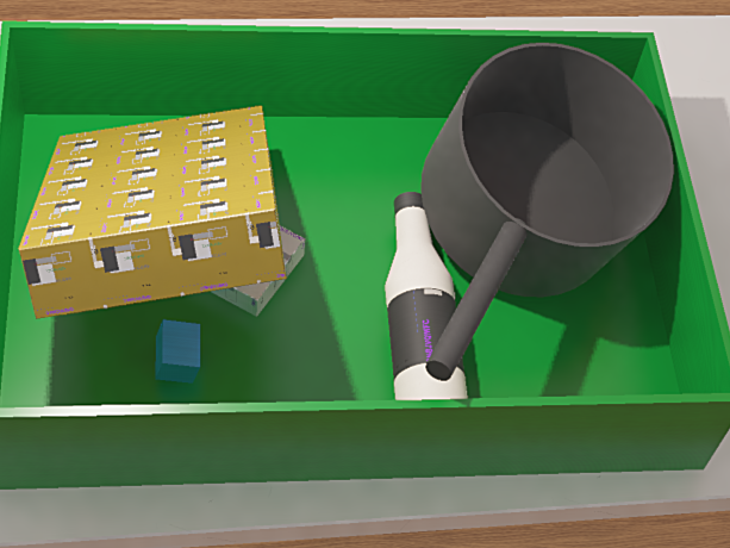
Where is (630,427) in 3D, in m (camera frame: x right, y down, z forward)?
(0.213, 0.123, 1.108)

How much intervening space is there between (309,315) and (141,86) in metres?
0.279

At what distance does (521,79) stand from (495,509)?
0.398 meters

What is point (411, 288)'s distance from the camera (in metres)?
1.191

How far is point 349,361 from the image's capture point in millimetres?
1212

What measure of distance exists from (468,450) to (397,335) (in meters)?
0.121

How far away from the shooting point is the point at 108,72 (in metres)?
1.296

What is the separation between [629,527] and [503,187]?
701 millimetres

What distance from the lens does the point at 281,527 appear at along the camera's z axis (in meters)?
1.123

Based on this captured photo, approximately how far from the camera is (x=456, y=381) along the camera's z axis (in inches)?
45.14

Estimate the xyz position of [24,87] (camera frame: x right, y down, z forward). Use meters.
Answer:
(-0.318, -0.174, 1.306)

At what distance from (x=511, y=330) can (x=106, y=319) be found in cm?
35.8

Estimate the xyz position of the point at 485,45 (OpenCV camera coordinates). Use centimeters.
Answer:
(11.3, -21.4, 130.1)

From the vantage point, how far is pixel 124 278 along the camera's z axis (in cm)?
101.2

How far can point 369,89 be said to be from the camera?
4.398ft

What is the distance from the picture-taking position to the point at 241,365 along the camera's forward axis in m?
1.200

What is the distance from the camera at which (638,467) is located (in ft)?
3.843
